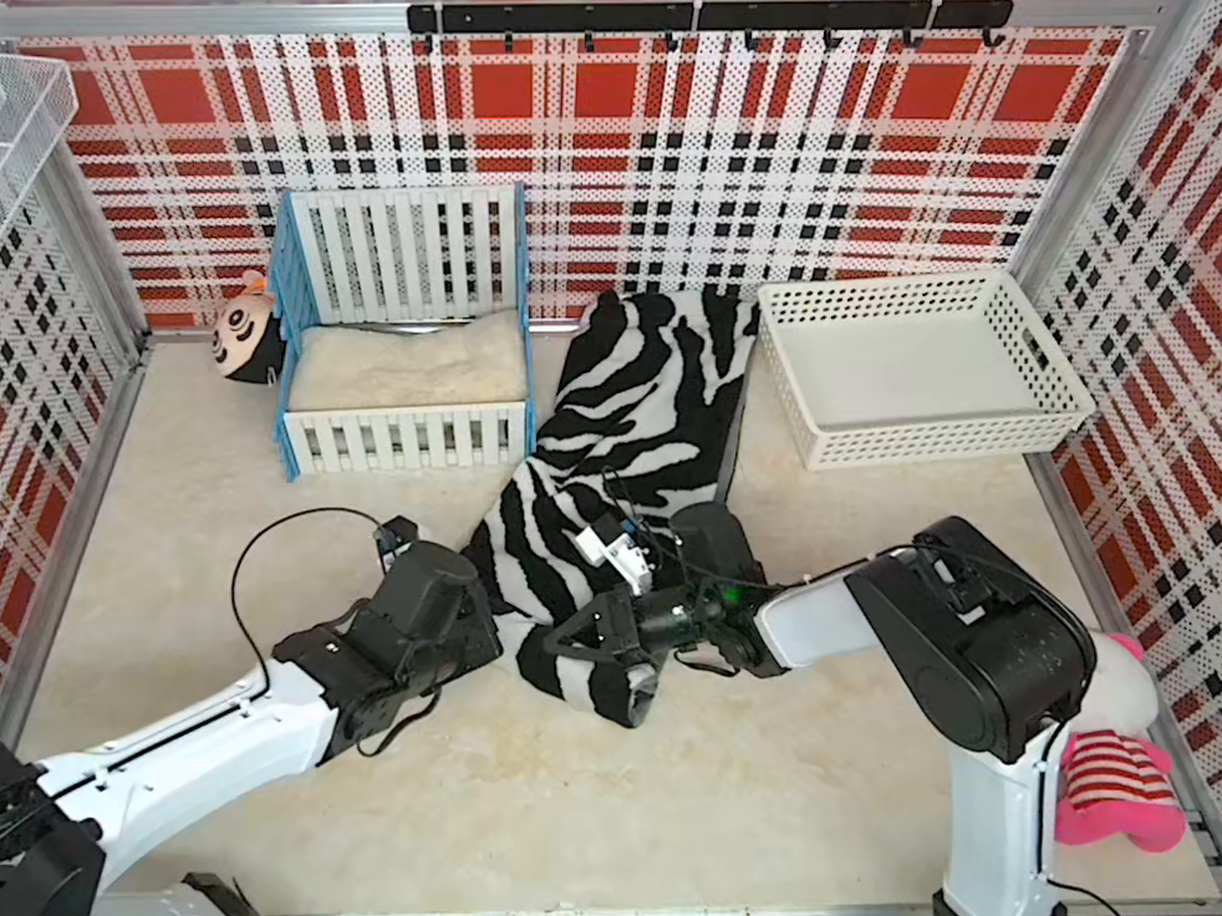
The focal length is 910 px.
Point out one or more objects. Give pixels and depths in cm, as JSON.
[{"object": "white plastic basket", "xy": [993, 386], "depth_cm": 118.2}, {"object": "panda plush toy", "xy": [247, 341], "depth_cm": 111.3}, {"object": "black hook rail", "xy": [917, 18], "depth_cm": 90.6}]
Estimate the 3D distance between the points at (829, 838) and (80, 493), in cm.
93.3
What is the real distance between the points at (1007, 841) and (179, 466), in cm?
92.3
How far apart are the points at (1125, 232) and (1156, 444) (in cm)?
24.3
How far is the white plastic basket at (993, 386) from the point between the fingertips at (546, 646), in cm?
70.1
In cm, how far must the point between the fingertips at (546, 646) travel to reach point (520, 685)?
4.7
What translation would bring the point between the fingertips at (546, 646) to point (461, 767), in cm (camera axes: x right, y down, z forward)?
-8.3, 10.8, -3.1
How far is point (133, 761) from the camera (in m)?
0.486
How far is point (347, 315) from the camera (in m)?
1.253
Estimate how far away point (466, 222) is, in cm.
115.3
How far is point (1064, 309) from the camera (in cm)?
113.2
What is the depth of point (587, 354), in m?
1.212
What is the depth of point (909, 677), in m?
0.570
